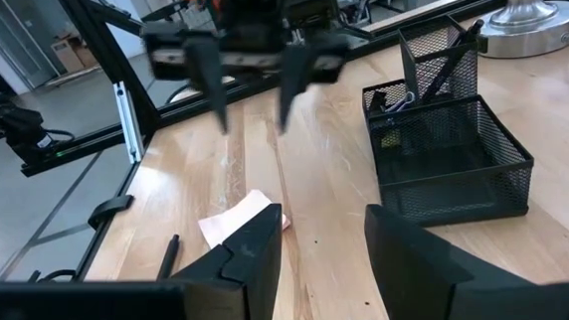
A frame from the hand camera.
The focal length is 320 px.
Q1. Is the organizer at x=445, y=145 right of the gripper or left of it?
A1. Right

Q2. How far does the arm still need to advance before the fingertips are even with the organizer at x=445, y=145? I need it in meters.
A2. 0.213 m

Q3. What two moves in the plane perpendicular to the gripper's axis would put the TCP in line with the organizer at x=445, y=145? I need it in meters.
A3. 0.143 m to the right, 0.043 m down

